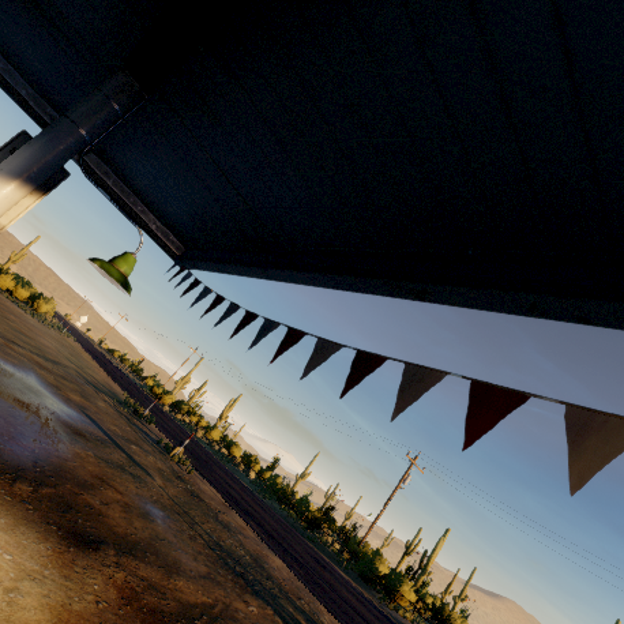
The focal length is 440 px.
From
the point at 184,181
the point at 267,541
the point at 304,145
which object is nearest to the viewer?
the point at 304,145

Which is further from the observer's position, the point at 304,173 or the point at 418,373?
the point at 304,173

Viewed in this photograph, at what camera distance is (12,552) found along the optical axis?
430cm

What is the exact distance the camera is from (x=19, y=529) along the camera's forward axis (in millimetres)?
4775

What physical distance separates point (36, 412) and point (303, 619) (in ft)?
23.7

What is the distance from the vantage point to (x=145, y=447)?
14.7 metres

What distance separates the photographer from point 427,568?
155 feet

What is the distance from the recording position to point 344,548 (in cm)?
2473

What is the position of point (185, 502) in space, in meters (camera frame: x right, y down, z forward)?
(-3.29, 5.00, 11.31)

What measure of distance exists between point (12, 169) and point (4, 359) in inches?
445

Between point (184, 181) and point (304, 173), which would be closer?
point (304, 173)

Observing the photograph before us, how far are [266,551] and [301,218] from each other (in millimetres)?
11095

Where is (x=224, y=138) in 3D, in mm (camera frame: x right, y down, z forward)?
(-820, -1632, 4264)

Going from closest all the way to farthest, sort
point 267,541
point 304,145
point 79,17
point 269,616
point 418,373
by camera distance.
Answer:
point 418,373 → point 304,145 → point 79,17 → point 269,616 → point 267,541

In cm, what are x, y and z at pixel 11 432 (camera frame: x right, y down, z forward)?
(-507, 205, 748)

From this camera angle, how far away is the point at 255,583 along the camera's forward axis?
858cm

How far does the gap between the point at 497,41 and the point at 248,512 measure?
1749 cm

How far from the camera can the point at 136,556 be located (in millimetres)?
6098

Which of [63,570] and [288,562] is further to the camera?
[288,562]

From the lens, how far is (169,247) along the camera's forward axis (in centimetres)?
808

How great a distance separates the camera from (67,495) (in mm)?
6533

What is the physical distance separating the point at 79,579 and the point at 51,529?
38.5 inches

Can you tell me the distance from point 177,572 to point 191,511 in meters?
4.48
